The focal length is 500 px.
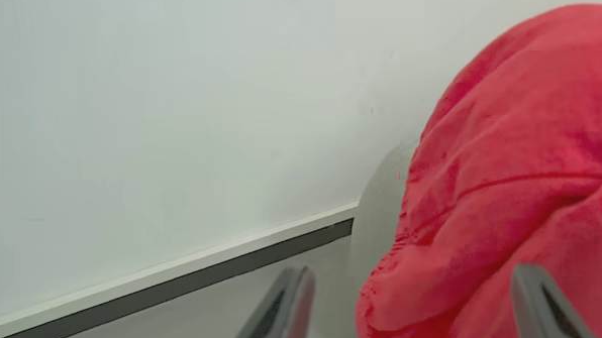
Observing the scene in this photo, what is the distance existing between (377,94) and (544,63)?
0.715 m

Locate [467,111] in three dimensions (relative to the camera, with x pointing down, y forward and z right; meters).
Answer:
(-0.021, 0.170, 0.058)

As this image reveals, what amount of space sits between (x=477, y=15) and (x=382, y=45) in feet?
0.695

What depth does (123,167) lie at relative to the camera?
27.16 inches

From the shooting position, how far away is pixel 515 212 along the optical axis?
0.130 m

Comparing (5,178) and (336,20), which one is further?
(336,20)

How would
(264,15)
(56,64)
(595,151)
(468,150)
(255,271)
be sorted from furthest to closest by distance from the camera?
(255,271) > (264,15) > (56,64) > (468,150) > (595,151)

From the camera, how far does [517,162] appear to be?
134 mm

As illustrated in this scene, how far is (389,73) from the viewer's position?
83.7cm

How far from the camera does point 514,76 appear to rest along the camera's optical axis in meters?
0.152

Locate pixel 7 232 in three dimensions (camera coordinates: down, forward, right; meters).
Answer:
(0.079, 0.653, -0.347)

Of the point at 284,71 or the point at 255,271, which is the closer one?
the point at 284,71

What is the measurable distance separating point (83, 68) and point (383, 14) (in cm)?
41.7

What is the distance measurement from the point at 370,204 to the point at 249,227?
0.961 ft

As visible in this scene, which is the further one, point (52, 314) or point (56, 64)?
point (52, 314)

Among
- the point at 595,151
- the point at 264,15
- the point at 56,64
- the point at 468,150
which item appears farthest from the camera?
the point at 264,15

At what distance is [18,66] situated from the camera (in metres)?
0.586

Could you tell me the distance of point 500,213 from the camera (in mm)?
133

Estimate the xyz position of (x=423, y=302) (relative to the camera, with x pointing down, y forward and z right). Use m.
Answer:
(0.043, 0.151, 0.039)

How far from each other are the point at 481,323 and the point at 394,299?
0.032m

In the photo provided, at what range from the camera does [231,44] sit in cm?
68.8

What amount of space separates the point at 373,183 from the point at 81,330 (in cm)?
48.6

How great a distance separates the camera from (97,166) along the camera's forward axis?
672mm
